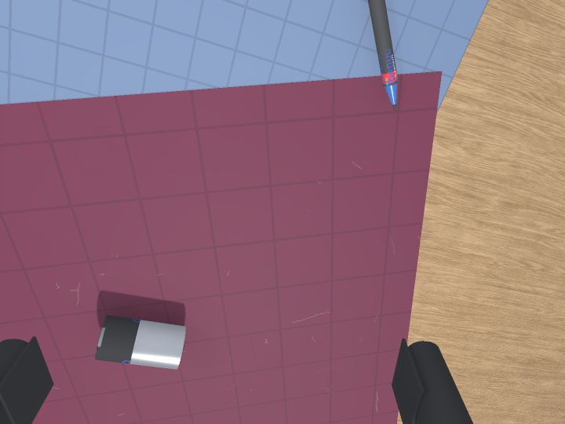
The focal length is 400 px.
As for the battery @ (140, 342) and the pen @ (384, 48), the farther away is the battery.
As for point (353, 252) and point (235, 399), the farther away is point (235, 399).
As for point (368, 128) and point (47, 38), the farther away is point (368, 128).
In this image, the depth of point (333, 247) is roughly 318 mm.
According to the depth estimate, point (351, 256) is 325 mm from the camera.
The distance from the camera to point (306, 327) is 353 mm.
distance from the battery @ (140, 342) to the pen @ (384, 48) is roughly 265 mm
